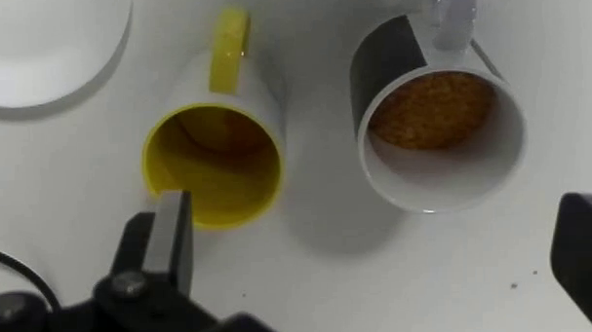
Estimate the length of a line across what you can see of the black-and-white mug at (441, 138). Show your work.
True span: about 12.1 cm
Edges: (390, 19), (470, 205)
Apparent span = sqrt((470 - 390)^2 + (205 - 19)^2) = 202 px
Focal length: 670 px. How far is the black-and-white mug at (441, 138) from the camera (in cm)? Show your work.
Distance = focal length * true span / apparent span = 670 * 12.1 / 202 = 40.1 cm
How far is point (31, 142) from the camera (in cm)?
48.6
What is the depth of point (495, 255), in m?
0.493
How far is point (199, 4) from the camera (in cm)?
42.7
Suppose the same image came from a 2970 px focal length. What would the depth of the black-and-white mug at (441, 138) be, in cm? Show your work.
Distance = focal length * true span / apparent span = 2970 * 12.1 / 202 = 177.9 cm
